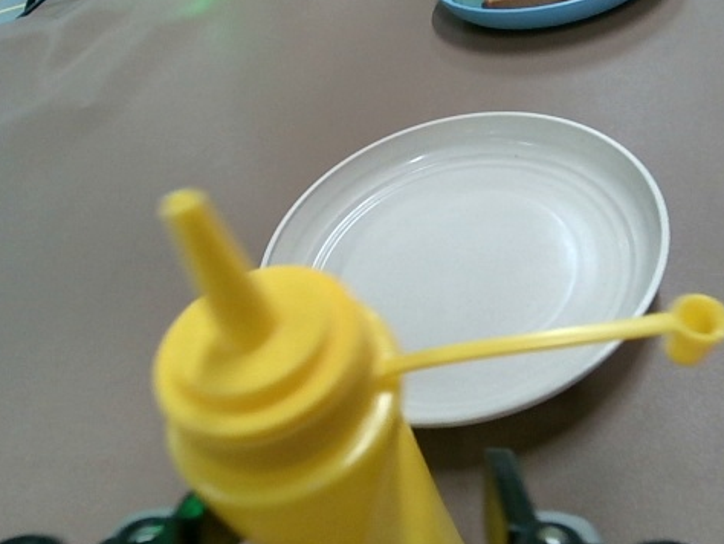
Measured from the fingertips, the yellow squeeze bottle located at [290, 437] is 7.2 cm away.
